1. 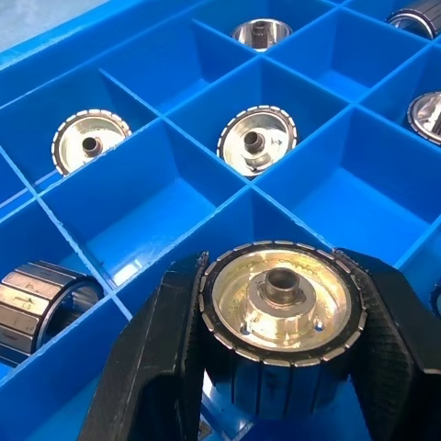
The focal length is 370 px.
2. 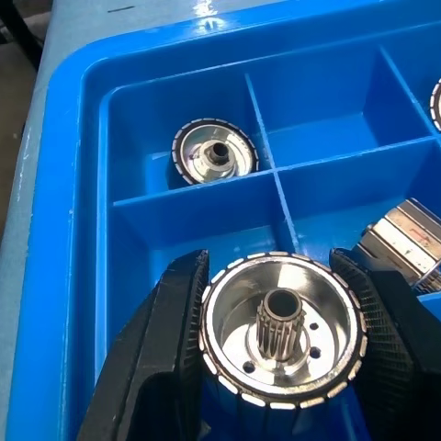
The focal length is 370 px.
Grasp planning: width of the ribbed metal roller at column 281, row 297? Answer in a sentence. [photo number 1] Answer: To grasp the ribbed metal roller at column 281, row 297, the gripper must open about 32 millimeters.
